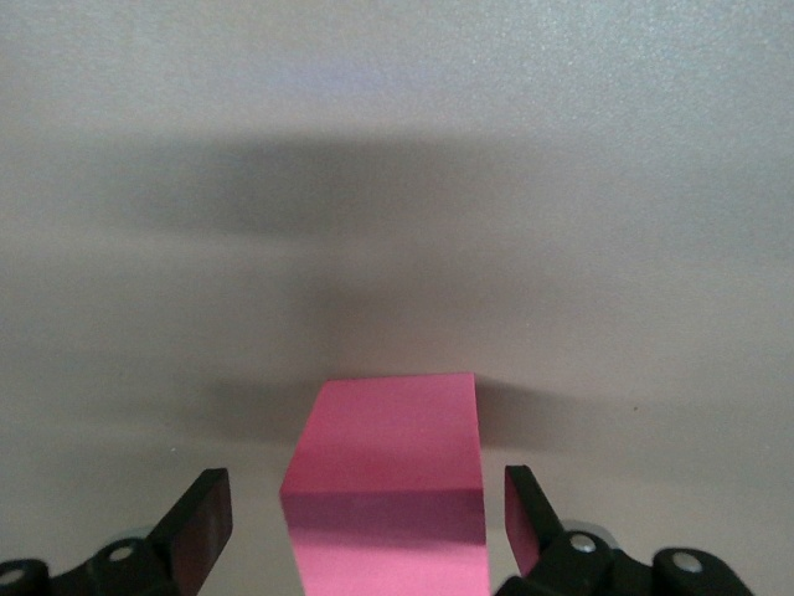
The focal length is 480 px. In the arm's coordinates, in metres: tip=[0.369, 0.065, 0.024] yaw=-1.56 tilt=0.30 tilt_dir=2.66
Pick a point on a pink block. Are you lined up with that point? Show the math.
Pink block: at (381, 489)
Going straight down, the gripper lands at: (368, 474)
Error right in the image ≈ 0.010 m
Error up in the image ≈ 0.023 m, ignoring height (the point only appears below the landing spot because of the viewpoint)
Image right, in the arm's axes = (cos(yaw), sin(yaw)) = (cos(-1.56), sin(-1.56)) = (0.011, -1.000)
Image up, in the arm's axes = (-sin(yaw), cos(yaw)) = (1.000, 0.011)
Move = error right * image right + error up * image up = 0.010 * (0.011, -1.000) + 0.023 * (1.000, 0.011) = (0.023, -0.010) m
New position = tip + move = (0.369, 0.065) + (0.023, -0.010) = (0.392, 0.055) m
Length of the move = sqrt(0.023^2 + (-0.010)^2) = 0.025 m
Lined up (within 0.02 m)? 0.025 >= 0.02, so no
